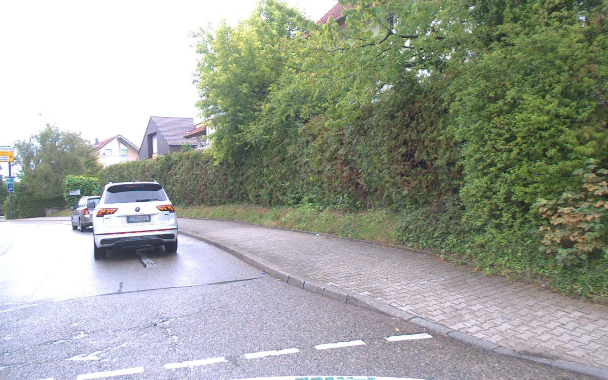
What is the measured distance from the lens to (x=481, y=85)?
7.33 meters

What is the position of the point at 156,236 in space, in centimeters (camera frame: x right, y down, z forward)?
(-320, 99, 1076)

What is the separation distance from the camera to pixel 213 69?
19541mm

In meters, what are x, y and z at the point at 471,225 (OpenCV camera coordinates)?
(2.57, 0.58, 8.11)

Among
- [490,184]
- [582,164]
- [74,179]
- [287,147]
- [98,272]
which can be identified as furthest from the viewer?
[74,179]

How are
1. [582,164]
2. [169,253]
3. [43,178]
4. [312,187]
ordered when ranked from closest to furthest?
[582,164]
[169,253]
[312,187]
[43,178]

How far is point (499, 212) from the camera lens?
746cm

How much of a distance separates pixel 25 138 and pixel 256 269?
56.4 meters

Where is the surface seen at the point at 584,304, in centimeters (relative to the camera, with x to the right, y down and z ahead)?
(314, 128, 583)

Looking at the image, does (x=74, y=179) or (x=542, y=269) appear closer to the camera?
(x=542, y=269)

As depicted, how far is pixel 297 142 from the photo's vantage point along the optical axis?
651 inches

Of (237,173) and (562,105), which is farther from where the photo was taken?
(237,173)

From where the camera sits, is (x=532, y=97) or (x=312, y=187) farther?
(x=312, y=187)

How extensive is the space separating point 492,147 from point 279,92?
11.7m

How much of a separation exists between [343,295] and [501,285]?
2.12 meters

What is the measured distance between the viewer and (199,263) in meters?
10.1

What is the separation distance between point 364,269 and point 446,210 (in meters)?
1.96

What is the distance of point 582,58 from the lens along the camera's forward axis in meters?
7.20

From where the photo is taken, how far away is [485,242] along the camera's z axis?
761 centimetres

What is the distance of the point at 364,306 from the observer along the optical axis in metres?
6.18

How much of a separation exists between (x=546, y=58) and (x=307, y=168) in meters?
9.10

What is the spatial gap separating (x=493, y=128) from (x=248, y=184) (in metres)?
14.2

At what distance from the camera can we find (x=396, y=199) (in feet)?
34.2
